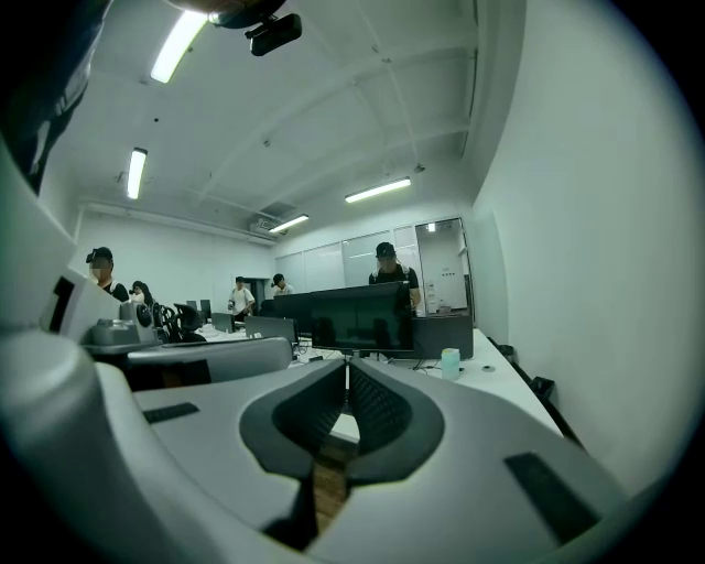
What's the depth to the spot at pixel 416,238? No need to be exact.
Answer:
10ft
Point to a distant monitor.
Answer:
359,320
Ranking the spot at pixel 444,203 and the spot at pixel 377,138 by distance from the camera, which comes out farther?
Answer:
the spot at pixel 444,203
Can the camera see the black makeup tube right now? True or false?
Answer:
false
